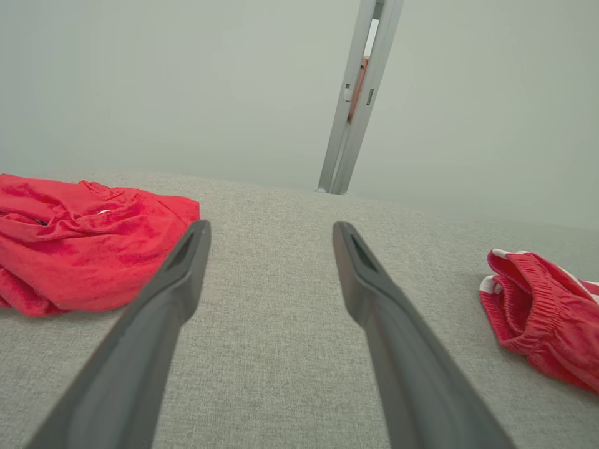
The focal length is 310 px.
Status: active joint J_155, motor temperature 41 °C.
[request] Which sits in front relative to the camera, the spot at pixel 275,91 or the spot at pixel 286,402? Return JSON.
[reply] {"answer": "spot at pixel 286,402"}
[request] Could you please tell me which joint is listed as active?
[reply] J_155
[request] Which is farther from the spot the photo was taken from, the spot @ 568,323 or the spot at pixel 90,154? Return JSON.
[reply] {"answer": "spot at pixel 90,154"}
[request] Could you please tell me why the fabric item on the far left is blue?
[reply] It's actually red, not blue.
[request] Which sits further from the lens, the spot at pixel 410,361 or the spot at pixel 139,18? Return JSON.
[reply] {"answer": "spot at pixel 139,18"}
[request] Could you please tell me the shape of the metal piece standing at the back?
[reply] It is long, narrow and straight, like a slim upright post.
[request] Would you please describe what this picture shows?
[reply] Two dark gripper fingers reach over a grey fabric-like surface with crumpled red fabric items on the left and right, and a pale wall and a metal post behind.
